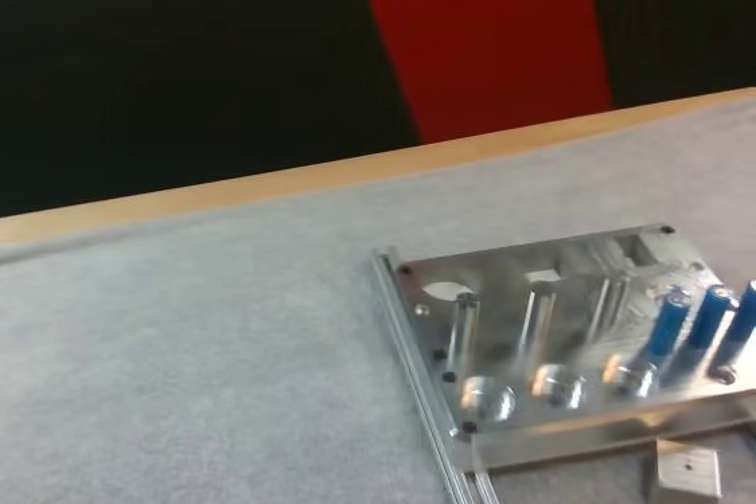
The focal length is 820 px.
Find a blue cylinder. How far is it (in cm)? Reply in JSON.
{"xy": [719, 296], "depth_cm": 55.6}
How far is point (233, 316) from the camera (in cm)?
69.6
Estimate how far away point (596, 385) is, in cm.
56.5
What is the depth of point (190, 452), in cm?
59.6
